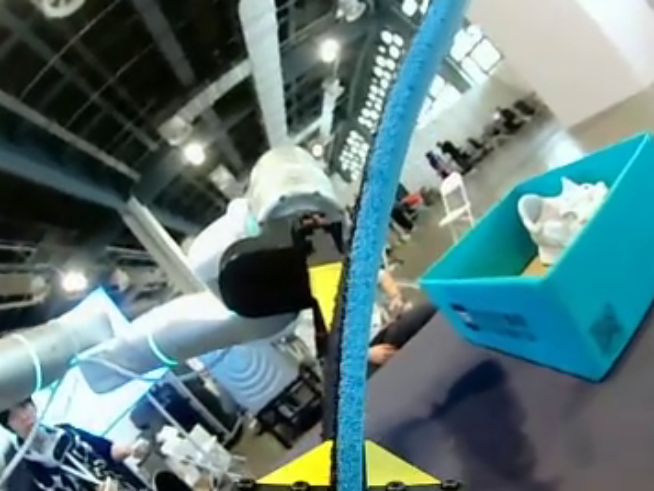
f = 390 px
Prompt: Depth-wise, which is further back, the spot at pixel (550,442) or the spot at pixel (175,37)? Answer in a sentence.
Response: Of the spot at pixel (550,442) and the spot at pixel (175,37), the more remote from the camera is the spot at pixel (175,37).

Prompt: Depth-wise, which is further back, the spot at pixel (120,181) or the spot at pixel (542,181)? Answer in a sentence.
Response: Of the spot at pixel (120,181) and the spot at pixel (542,181), the more remote from the camera is the spot at pixel (120,181).

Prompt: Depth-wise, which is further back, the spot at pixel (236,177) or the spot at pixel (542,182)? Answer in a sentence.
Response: Of the spot at pixel (236,177) and the spot at pixel (542,182), the more remote from the camera is the spot at pixel (236,177).

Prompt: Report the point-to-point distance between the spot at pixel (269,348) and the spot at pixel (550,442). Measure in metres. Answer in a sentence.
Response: The segment joining the spot at pixel (269,348) and the spot at pixel (550,442) has a length of 3.10 metres.

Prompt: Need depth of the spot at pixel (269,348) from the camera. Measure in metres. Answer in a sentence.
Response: The spot at pixel (269,348) sits 3.23 metres from the camera.

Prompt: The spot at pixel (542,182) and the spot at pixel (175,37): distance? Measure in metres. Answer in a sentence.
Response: The actual distance between the spot at pixel (542,182) and the spot at pixel (175,37) is close to 5.24 metres.

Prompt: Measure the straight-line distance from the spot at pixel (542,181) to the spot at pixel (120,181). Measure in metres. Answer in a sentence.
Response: The real-world distance between the spot at pixel (542,181) and the spot at pixel (120,181) is approximately 6.90 metres.

